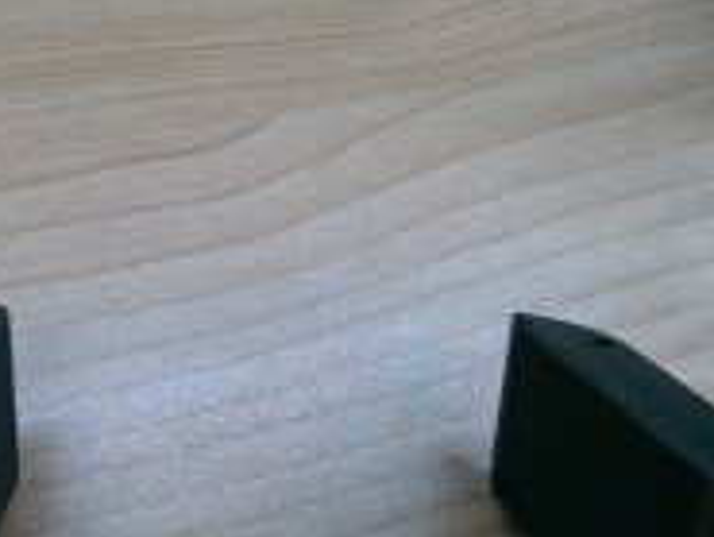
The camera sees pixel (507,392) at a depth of 0.094 m.
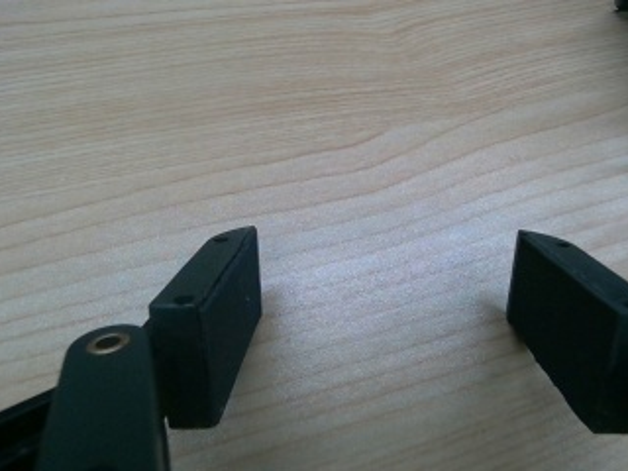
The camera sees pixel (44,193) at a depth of 0.130 m.
